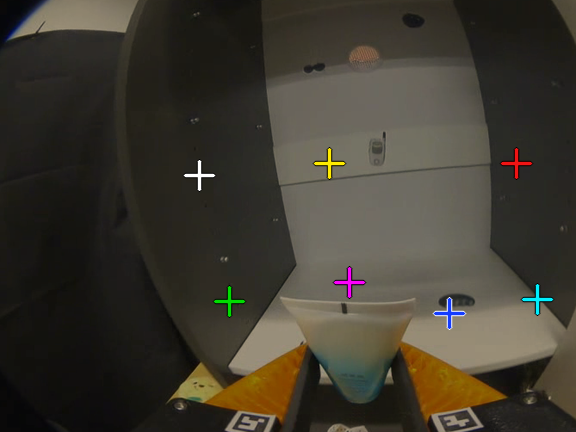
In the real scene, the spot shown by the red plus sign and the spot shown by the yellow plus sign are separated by 10.8 inches, point to point.
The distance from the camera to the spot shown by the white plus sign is 10.6 inches.
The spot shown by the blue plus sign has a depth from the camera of 10.1 inches.
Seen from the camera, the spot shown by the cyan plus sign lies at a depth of 8.4 inches.
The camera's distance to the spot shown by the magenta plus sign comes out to 15.4 inches.
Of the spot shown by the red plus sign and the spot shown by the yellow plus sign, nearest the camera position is the spot shown by the red plus sign.
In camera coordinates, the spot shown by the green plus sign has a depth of 11.2 inches.
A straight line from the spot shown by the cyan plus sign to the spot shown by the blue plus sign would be 4.5 inches long.
